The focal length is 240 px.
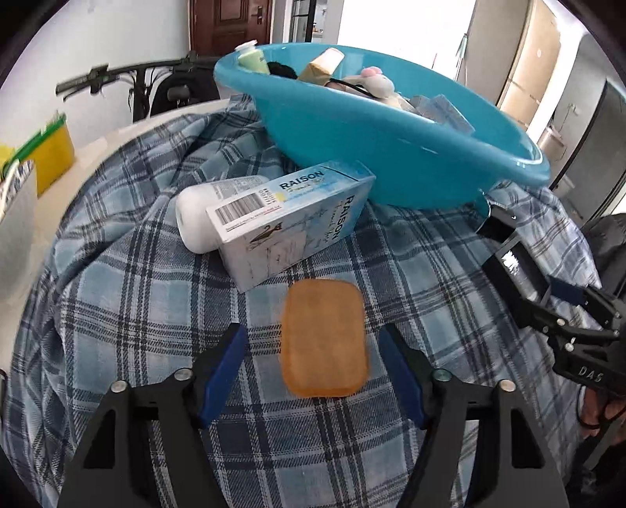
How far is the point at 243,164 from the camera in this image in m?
0.18

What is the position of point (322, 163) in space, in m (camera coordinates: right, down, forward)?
(0.005, -0.053, 0.121)

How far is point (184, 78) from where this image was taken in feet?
2.01

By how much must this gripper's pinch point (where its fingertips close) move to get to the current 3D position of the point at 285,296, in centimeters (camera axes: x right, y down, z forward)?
(-1.6, -1.6, 0.9)

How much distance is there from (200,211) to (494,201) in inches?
11.05

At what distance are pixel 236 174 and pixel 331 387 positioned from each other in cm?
15.7

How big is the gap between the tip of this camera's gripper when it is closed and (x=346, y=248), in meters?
0.06

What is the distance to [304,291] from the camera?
0.12 metres

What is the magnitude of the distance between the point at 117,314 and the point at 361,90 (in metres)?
0.25

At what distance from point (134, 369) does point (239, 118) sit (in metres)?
0.28

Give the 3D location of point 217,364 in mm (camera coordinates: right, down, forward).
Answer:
(-35, 37, 79)

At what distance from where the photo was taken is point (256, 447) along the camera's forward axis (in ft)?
0.30

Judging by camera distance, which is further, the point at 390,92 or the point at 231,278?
the point at 390,92

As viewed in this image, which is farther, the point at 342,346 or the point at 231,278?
the point at 231,278

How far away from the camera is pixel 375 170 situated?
0.14 metres

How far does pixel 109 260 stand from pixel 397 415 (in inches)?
7.03

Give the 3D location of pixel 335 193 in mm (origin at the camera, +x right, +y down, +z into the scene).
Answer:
(11, -34, 112)

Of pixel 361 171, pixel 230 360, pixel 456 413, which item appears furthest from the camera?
pixel 361 171

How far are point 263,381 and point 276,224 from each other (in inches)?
3.10

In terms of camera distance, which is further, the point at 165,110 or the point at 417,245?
the point at 165,110

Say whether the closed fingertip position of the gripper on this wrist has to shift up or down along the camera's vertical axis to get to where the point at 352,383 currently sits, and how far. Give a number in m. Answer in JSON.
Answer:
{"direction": "down", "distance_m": 0.020}

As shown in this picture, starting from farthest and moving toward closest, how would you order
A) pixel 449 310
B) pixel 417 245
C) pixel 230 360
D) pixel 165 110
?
pixel 165 110 > pixel 417 245 > pixel 449 310 > pixel 230 360

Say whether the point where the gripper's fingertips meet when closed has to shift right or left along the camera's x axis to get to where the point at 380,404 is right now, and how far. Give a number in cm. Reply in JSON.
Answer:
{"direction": "right", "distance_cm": 3.7}

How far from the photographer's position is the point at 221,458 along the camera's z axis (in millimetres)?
84

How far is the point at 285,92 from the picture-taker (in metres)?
0.09

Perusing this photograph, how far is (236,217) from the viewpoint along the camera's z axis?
3.79 inches

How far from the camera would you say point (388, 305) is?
0.14 m
